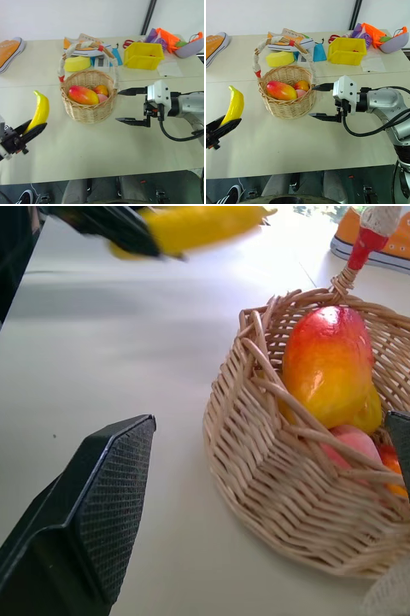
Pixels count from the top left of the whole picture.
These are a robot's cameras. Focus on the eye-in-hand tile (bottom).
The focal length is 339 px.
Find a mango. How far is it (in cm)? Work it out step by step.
Pixel: (330, 363)
Edges: (281, 368), (371, 366)
Size in pixels = sqrt((371 - 281)^2 + (368 - 366)^2) = 90 px
Real size: about 5.7 cm
Distance from the camera = focal length * real size / size in pixels = 339 * 5.7 / 90 = 21.5 cm
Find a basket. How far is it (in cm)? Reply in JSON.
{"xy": [313, 504], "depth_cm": 17.2}
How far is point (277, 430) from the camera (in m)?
0.167
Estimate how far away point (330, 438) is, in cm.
15.5
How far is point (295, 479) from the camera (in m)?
0.176
